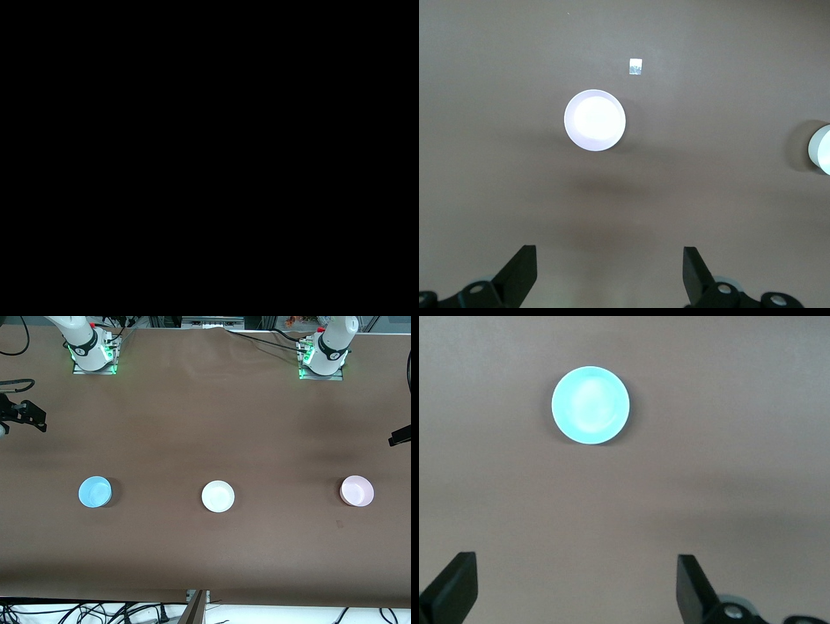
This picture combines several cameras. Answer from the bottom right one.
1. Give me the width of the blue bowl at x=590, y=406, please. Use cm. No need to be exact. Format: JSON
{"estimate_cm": 13}
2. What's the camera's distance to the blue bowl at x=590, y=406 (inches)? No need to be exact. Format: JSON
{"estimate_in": 22}
